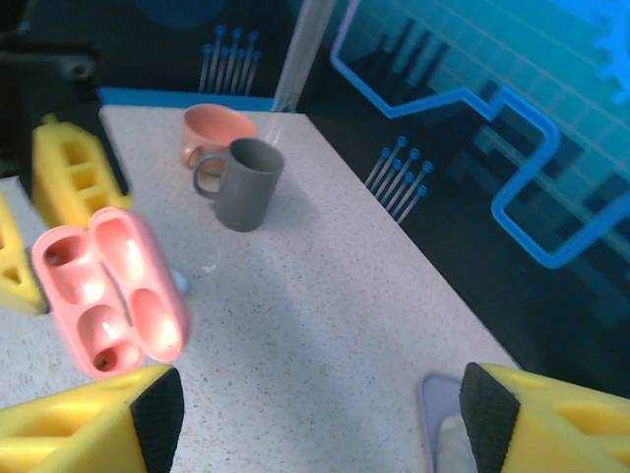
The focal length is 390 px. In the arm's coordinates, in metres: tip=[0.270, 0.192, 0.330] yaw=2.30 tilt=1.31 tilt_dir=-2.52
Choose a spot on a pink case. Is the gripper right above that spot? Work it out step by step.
Pink case: pixel (114, 298)
Where the gripper would land: below the image
Error right in the image ≈ -0.063 m
Error up in the image ≈ 0.045 m
Image right, in the arm's axes = (cos(yaw), sin(yaw)) = (cos(2.30), sin(2.30)) = (-0.666, 0.746)
Image up, in the arm's axes = (-sin(yaw), cos(yaw)) = (-0.746, -0.666)
Move = error right · image right + error up · image up = -0.063 · (-0.666, 0.746) + 0.045 · (-0.746, -0.666) = (0.008, -0.077) m
New position = tip + move = (0.270, 0.192) + (0.008, -0.077) = (0.278, 0.115) m
Distance to move = √(0.008² + (-0.077)²) = 0.077 m
Lined up (within 0.02 m)? 0.077 ≥ 0.02, so no
